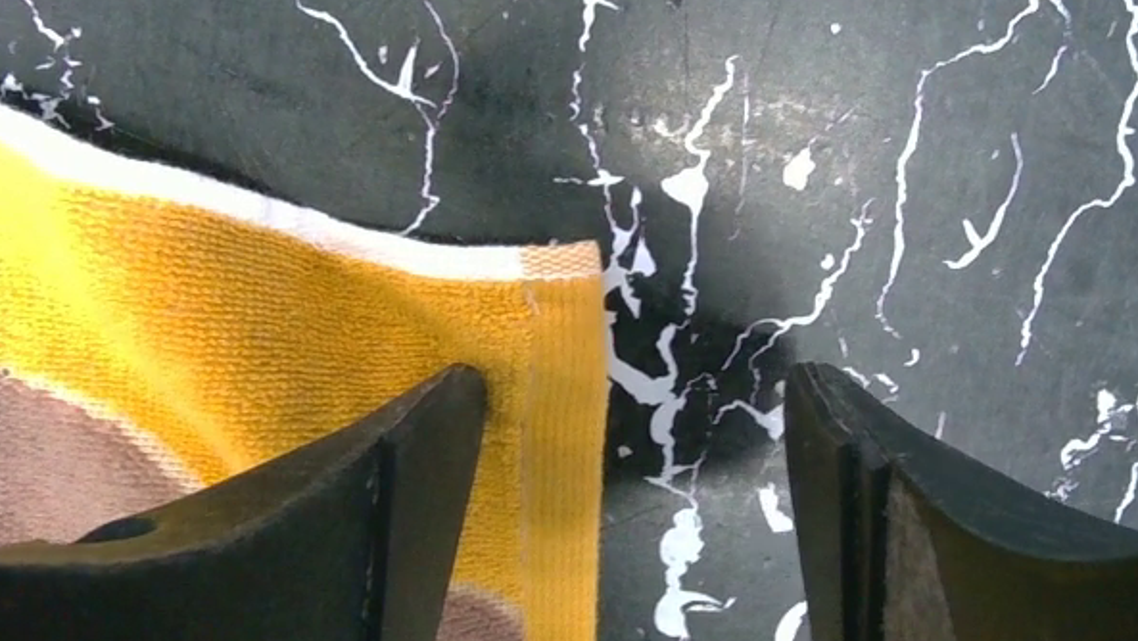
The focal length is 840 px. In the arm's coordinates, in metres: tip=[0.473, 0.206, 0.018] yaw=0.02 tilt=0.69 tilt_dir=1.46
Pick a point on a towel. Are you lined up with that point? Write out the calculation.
Towel: pixel (133, 323)
Spot straight below the gripper: (625, 367)
Offset right in the picture ≈ -0.082 m
Offset up in the picture ≈ 0.012 m
Picture right, in the arm's axes = (cos(yaw), sin(yaw)) = (cos(0.02), sin(0.02)) = (1.000, 0.020)
Picture up, in the arm's axes = (-sin(yaw), cos(yaw)) = (-0.020, 1.000)
Move = offset right · picture right + offset up · picture up = -0.082 · (1.000, 0.020) + 0.012 · (-0.020, 1.000) = (-0.082, 0.010) m
New position = tip + move = (0.473, 0.206) + (-0.082, 0.010) = (0.391, 0.216) m
Length of the move = √((-0.082)² + 0.010²) = 0.083 m
Lined up (within 0.02 m)? 0.083 ≥ 0.02, so no
